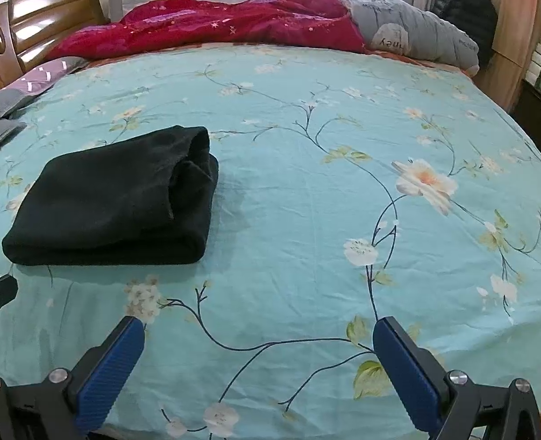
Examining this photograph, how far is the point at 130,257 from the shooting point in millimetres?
216

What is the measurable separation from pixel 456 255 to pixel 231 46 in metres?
0.914

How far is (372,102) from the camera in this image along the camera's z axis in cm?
50.5

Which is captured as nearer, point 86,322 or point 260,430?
point 260,430

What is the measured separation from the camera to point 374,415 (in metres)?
0.154

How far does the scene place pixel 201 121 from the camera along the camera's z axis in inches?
16.88

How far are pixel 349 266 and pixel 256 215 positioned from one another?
0.105 metres

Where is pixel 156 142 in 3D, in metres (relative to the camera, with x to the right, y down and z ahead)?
(-0.110, -0.078, 0.241)

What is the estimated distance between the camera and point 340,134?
15.71 inches

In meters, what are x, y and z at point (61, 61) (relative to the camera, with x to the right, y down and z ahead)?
(-0.894, -0.719, 0.769)

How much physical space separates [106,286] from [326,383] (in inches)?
7.94

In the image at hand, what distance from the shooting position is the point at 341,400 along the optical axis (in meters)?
0.163

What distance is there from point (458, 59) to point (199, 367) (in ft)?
4.496

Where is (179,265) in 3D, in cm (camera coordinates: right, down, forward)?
(-7.8, 3.8, 22.2)

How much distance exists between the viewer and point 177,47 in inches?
33.21

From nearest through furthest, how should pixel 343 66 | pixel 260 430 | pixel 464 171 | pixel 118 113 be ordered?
pixel 260 430
pixel 464 171
pixel 118 113
pixel 343 66

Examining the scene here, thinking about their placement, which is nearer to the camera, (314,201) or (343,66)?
(314,201)

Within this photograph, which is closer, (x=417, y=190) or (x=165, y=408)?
(x=165, y=408)

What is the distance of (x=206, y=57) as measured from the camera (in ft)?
2.341

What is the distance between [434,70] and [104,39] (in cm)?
137.7

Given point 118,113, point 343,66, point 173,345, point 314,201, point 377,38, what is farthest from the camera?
point 377,38

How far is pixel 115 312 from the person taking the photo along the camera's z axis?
0.193m

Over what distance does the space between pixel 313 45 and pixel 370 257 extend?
867mm
